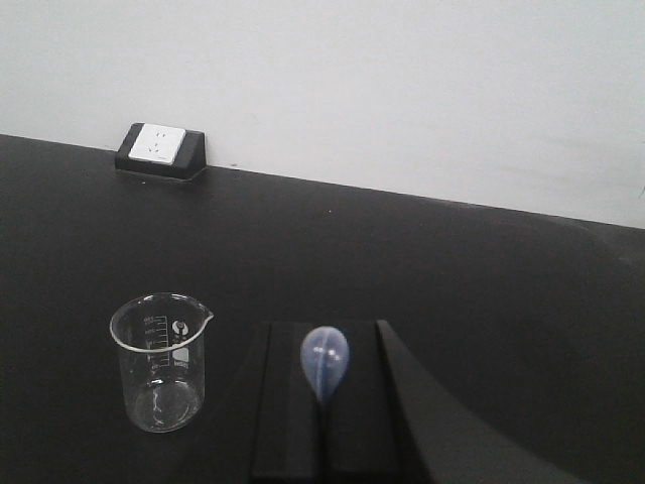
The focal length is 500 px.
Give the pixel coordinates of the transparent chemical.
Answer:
[325,360]

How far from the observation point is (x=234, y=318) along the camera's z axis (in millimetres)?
577

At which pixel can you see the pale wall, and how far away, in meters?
(404, 80), 0.853 meters

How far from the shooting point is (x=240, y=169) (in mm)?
989

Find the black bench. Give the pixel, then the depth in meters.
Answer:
[453, 283], 0.679 meters

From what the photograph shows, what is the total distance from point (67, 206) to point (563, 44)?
82.4cm

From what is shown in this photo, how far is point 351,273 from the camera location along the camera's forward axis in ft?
2.24

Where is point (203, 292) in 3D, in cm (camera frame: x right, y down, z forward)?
(-14.9, 8.4, 61.6)

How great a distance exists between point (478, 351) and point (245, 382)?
51.1 centimetres

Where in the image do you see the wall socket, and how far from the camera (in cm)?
[162,148], 93.9 cm

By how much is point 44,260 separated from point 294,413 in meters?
0.67

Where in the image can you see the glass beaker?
[162,363]

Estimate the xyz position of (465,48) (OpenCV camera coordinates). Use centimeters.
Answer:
(23.1, -28.8, 81.5)

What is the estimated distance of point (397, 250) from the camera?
0.75 m

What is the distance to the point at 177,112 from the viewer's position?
3.139 feet

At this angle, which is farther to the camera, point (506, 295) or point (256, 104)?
point (256, 104)

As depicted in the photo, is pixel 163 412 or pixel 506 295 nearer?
pixel 163 412

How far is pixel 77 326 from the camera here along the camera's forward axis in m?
0.55

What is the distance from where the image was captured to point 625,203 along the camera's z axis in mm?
884

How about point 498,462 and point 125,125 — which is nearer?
point 498,462

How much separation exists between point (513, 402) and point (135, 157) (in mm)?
751

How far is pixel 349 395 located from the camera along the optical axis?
0.10 m
